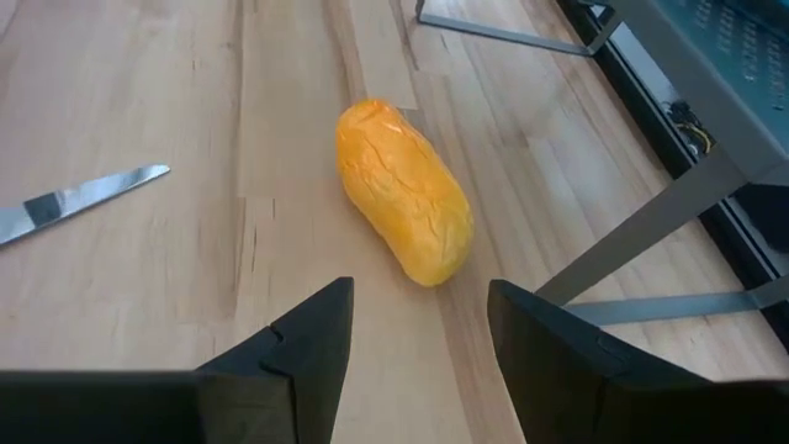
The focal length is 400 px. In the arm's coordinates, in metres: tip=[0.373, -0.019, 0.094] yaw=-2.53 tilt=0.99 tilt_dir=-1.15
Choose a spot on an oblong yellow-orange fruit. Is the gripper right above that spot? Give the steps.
Oblong yellow-orange fruit: pixel (403, 190)
Where the gripper would land: (351, 386)
Offset right in the image: about 0.014 m
Offset up in the image: about 0.090 m
Image right, in the arm's axes = (cos(yaw), sin(yaw)) = (cos(-2.53), sin(-2.53)) = (-0.819, -0.574)
Image up, in the arm's axes = (-sin(yaw), cos(yaw)) = (0.574, -0.819)
Move = offset right * image right + offset up * image up = 0.014 * (-0.819, -0.574) + 0.090 * (0.574, -0.819) = (0.040, -0.082) m
Goal = tip + move = (0.373, -0.019) + (0.040, -0.082) = (0.413, -0.101) m
Length of the move = sqrt(0.040^2 + (-0.082)^2) = 0.091 m
Lined up (within 0.02 m)? 0.091 >= 0.02, so no
